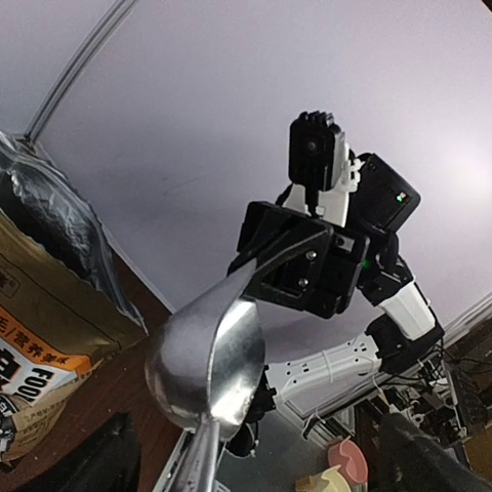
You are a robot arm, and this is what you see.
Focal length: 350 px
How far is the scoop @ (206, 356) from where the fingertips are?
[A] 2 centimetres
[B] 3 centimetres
[B]
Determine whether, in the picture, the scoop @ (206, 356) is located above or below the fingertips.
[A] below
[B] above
[B]
